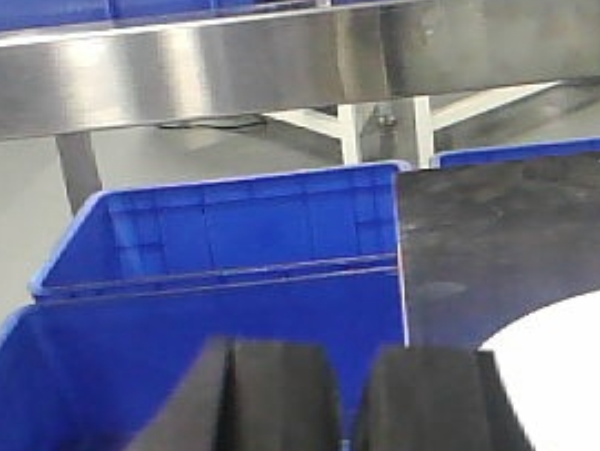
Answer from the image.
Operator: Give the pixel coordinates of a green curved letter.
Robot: This image doesn't seem to have a green curved letter in it.
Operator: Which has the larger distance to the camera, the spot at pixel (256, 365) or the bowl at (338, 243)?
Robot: I can't spot any bowl.
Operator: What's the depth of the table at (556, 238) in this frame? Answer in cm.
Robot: 54.9 cm
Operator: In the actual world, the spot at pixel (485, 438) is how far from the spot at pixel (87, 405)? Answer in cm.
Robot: 120.2 cm
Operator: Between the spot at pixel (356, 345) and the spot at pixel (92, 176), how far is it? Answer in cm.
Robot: 49.7 cm
